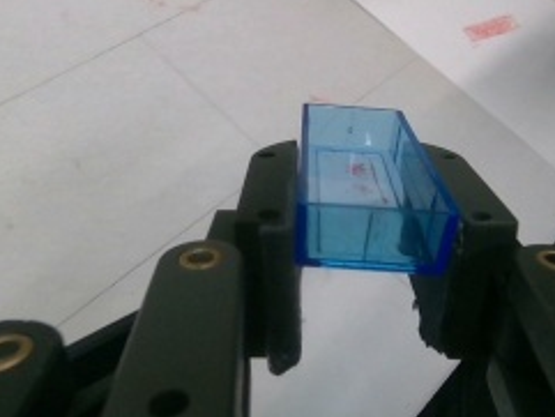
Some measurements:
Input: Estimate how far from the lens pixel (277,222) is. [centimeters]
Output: About 8.4 cm
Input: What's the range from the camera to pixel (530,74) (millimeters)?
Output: About 258 mm
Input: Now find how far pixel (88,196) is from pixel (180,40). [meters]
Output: About 0.091 m
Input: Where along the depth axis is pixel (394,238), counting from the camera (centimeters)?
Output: About 8.6 cm
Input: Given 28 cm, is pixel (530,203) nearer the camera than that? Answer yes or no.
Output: Yes
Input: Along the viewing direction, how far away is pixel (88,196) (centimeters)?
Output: About 19.8 cm
